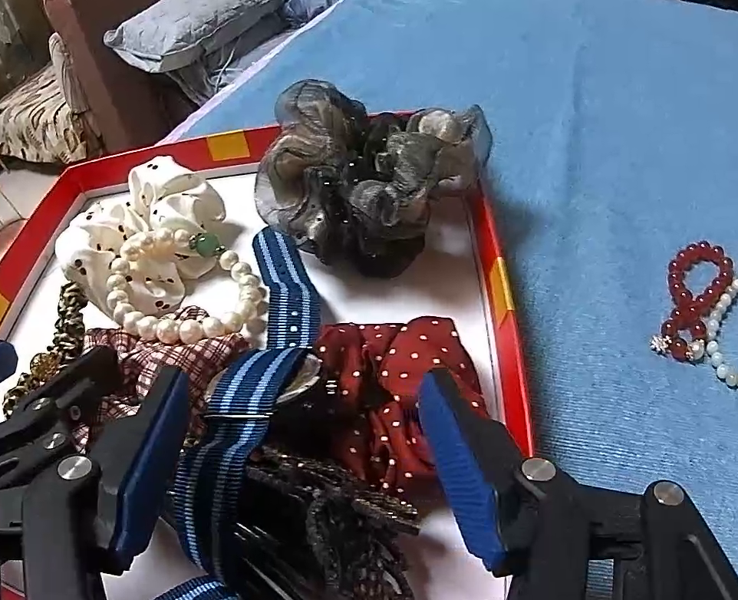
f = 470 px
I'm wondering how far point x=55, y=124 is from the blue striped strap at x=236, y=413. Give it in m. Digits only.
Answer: 2.174
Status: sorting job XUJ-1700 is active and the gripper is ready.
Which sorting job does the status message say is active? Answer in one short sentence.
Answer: The active sorting job is XUJ-1700.
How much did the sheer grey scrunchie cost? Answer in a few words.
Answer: The photo can't show that.
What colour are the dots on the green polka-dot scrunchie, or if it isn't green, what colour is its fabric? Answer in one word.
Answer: Red
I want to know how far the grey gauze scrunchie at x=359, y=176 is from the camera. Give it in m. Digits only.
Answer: 0.181
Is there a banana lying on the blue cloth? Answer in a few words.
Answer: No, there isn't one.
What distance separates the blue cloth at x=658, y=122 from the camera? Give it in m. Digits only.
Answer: 0.254
